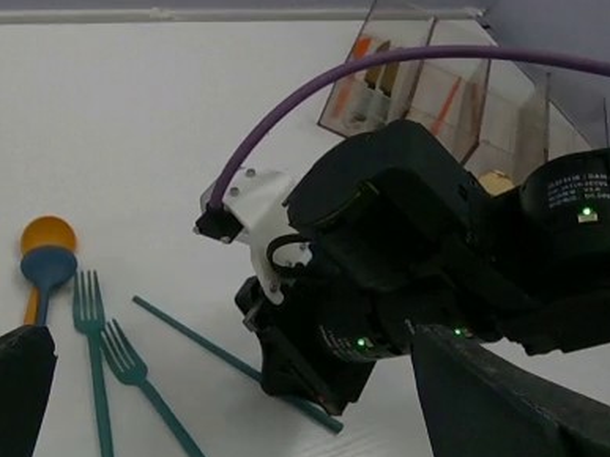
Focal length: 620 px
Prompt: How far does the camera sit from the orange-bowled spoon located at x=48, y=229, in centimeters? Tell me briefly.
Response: The distance between the lens and the orange-bowled spoon located at x=48, y=229 is 46.9 cm.

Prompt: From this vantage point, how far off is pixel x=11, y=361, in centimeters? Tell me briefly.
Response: Pixel x=11, y=361 sits 12.1 cm from the camera.

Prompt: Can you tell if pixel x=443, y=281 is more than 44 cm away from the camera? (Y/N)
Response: N

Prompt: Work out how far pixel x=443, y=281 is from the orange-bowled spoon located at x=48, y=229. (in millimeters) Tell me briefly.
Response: The distance separating pixel x=443, y=281 and the orange-bowled spoon located at x=48, y=229 is roughly 321 mm.

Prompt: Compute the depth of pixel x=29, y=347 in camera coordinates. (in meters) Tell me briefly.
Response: Looking through the camera, pixel x=29, y=347 is about 0.130 m away.

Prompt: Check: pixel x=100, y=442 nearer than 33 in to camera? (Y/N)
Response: Y

